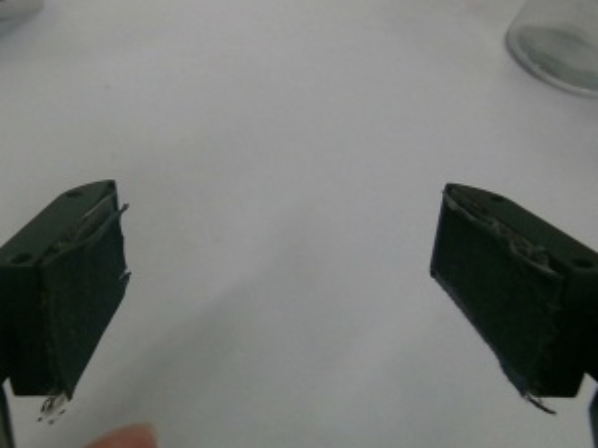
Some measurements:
Is it point <330, 103> or point <489, 358> that's closer to the camera?

point <489, 358>

Is it point <267, 154> or point <257, 418> that's closer to the camera?

point <257, 418>

Is it point <326, 204> or point <25, 412> that's closer to the camera?

point <25, 412>

Point <213, 404> is less than 30 cm from camera, true? (yes/no)

yes

If I drew a straight line from point <257, 418> to point <489, 358>, how long would it be? In centimetres, please.

8.7 cm

